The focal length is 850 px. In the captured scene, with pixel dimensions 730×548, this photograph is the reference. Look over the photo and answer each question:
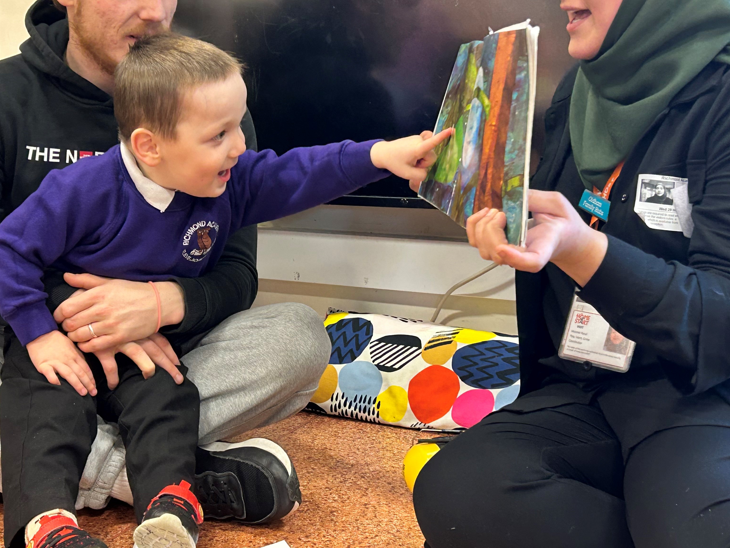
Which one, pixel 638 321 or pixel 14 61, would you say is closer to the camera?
pixel 638 321

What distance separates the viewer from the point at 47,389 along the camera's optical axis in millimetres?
1247

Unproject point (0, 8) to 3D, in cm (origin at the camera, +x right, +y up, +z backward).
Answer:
(-106, 77, -241)

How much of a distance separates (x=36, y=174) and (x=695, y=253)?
1.06 metres

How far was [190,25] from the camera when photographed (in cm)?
214

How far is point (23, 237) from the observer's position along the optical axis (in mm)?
1245

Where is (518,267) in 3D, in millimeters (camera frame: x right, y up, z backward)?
(170, 7, -953)

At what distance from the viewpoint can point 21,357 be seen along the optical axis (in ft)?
4.25

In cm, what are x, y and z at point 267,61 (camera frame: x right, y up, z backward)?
(-24, 52, -208)

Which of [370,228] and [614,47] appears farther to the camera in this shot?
[370,228]

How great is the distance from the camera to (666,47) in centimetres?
119

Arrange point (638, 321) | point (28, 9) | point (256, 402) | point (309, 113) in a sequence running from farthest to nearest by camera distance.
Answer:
1. point (309, 113)
2. point (28, 9)
3. point (256, 402)
4. point (638, 321)

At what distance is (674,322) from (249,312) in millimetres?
762

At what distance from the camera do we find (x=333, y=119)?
6.78 feet

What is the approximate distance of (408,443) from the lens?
179 cm

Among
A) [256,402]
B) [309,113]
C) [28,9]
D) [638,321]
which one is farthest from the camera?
[309,113]

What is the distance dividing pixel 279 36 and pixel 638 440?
4.37 feet

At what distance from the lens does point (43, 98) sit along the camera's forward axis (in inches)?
58.0

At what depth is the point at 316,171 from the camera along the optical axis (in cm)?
136

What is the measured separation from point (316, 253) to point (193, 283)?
844mm

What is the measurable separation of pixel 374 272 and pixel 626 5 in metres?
1.11

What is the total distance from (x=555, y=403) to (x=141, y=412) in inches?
24.4

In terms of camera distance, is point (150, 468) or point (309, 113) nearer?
point (150, 468)
